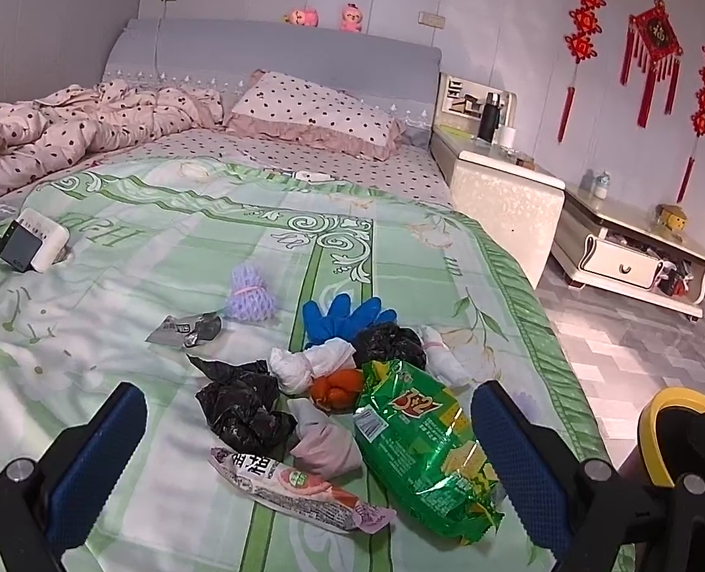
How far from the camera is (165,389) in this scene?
33.8cm

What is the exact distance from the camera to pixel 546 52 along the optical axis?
202.0 cm

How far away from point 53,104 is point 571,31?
115.86 inches

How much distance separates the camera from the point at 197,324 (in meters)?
0.392

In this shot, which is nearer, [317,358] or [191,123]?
[317,358]

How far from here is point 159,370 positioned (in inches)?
14.48

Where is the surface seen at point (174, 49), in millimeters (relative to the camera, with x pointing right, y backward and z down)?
(-1008, -1895, -1384)

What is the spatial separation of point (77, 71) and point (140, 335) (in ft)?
7.338

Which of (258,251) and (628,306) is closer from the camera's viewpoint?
(258,251)

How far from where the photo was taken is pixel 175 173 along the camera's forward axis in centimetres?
83.8

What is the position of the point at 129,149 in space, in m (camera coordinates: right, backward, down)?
(-0.768, -1.196, -0.476)

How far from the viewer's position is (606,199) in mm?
2282

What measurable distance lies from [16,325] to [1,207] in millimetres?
495

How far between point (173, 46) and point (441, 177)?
174.3cm

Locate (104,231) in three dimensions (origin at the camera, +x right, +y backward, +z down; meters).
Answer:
(-0.411, -0.578, -0.089)

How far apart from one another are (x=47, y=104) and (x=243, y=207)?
139.5 cm

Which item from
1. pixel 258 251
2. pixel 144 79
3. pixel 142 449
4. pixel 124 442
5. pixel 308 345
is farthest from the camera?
pixel 144 79

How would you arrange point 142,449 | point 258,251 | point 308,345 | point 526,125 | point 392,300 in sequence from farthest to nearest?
point 526,125, point 258,251, point 392,300, point 308,345, point 142,449

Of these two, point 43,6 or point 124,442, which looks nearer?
point 124,442

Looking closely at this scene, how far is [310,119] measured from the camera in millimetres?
1657

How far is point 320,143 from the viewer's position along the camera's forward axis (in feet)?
5.485

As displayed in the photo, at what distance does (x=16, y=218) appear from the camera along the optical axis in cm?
58.6

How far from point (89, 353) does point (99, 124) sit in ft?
3.516
